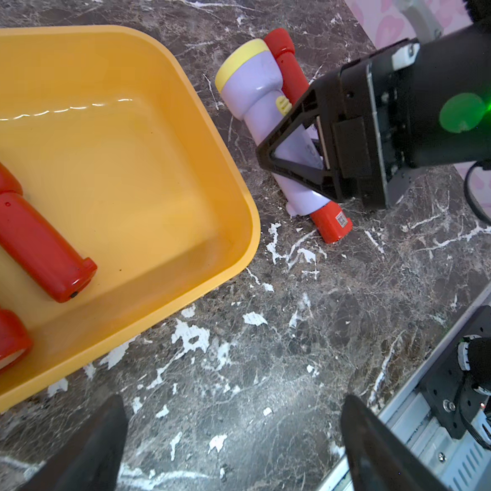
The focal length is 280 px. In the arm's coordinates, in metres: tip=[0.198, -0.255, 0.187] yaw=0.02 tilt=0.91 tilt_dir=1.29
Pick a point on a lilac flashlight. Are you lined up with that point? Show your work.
Lilac flashlight: pixel (255, 102)
Going straight down, the gripper lands at: (162, 384)
Error right in the picture ≈ 0.031 m
Error up in the picture ≈ 0.176 m
Picture right, in the arm's axes = (cos(yaw), sin(yaw)) = (cos(0.02), sin(0.02)) = (1.000, 0.020)
Picture up, in the arm's axes = (-sin(yaw), cos(yaw)) = (-0.020, 1.000)
Move = error right * picture right + error up * picture up = 0.031 * (1.000, 0.020) + 0.176 * (-0.020, 1.000) = (0.027, 0.177) m
Target = tip + move = (0.198, -0.255) + (0.027, 0.177) = (0.225, -0.078) m
Distance to move = sqrt(0.027^2 + 0.177^2) = 0.179 m
Lined up (within 0.02 m)? 0.179 >= 0.02, so no
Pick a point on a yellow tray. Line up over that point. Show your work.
Yellow tray: pixel (224, 165)
Going straight down, the gripper lands at: (162, 384)
Error right in the picture ≈ 0.032 m
Error up in the picture ≈ 0.177 m
Picture right, in the arm's axes = (cos(yaw), sin(yaw)) = (cos(0.02), sin(0.02)) = (1.000, 0.020)
Picture up, in the arm's axes = (-sin(yaw), cos(yaw)) = (-0.020, 1.000)
Move = error right * picture right + error up * picture up = 0.032 * (1.000, 0.020) + 0.177 * (-0.020, 1.000) = (0.028, 0.178) m
Target = tip + move = (0.198, -0.255) + (0.028, 0.178) = (0.226, -0.077) m
Distance to move = sqrt(0.028^2 + 0.178^2) = 0.180 m
Lined up before the move (within 0.02 m)? 0.180 >= 0.02, so no
